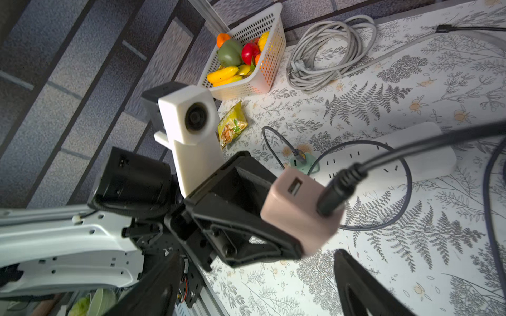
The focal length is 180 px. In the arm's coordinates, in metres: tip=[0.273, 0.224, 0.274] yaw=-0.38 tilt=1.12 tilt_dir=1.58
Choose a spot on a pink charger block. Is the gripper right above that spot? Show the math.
Pink charger block: at (288, 210)
Where the gripper would land: (282, 262)
Error right in the image: about 0.021 m
Error up in the image: about 0.023 m
Image right, in the arm's axes = (cos(yaw), sin(yaw)) = (cos(-0.38), sin(-0.38)) = (0.929, -0.371)
Image up, in the arm's axes = (-sin(yaw), cos(yaw)) = (0.371, 0.929)
Move = error right * image right + error up * image up = 0.021 * (0.929, -0.371) + 0.023 * (0.371, 0.929) = (0.028, 0.014) m
New position = tip + move = (0.273, 0.224) + (0.028, 0.014) = (0.301, 0.238) m
Distance to move = sqrt(0.028^2 + 0.014^2) = 0.031 m
Lined up (within 0.02 m)? 0.031 >= 0.02, so no
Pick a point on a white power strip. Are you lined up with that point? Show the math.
White power strip: at (433, 163)
Where the gripper would land: (282, 262)
Error right in the image: about 0.129 m
Error up in the image: about 0.118 m
Image right, in the arm's axes = (cos(yaw), sin(yaw)) = (cos(-0.38), sin(-0.38)) = (0.929, -0.371)
Image up, in the arm's axes = (-sin(yaw), cos(yaw)) = (0.371, 0.929)
Move = error right * image right + error up * image up = 0.129 * (0.929, -0.371) + 0.118 * (0.371, 0.929) = (0.164, 0.062) m
New position = tip + move = (0.273, 0.224) + (0.164, 0.062) = (0.437, 0.286) m
Distance to move = sqrt(0.164^2 + 0.062^2) = 0.175 m
Lined up (within 0.02 m)? 0.175 >= 0.02, so no
